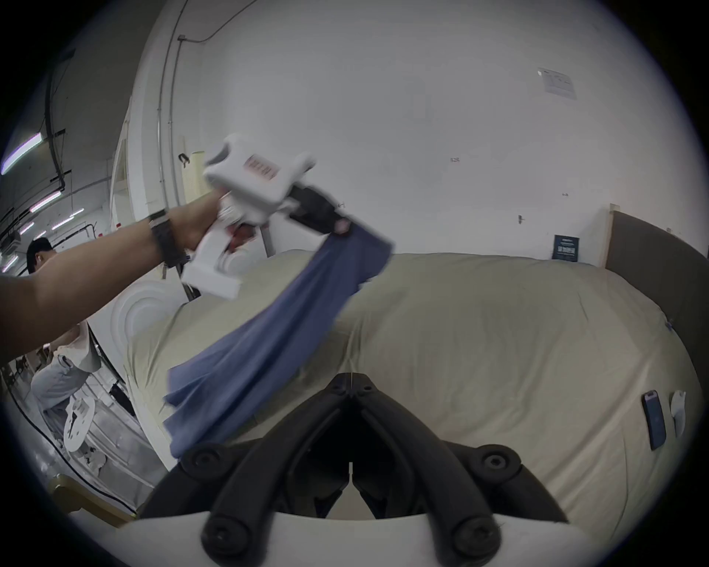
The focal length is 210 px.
(1) Nearer to camera: the spot at pixel (394, 236), or the spot at pixel (417, 148)? Answer in a sentence.
Solution: Comparing the spot at pixel (394, 236) with the spot at pixel (417, 148), the nearer to the camera is the spot at pixel (417, 148).
(2) Relative to the spot at pixel (507, 439), how far back does the spot at pixel (312, 235) sit? Answer in a sentence.
Solution: Relative to the spot at pixel (507, 439), the spot at pixel (312, 235) is further back by 113.8 cm.
(3) Depth to the spot at pixel (395, 102), please. Answer in a sentence.
Solution: The distance from the camera to the spot at pixel (395, 102) is 79.3 cm.
(4) I want to know how far the spot at pixel (455, 129) is from the camera. Answer in a sentence.
Solution: From where the picture was taken, the spot at pixel (455, 129) is about 75.1 cm away.
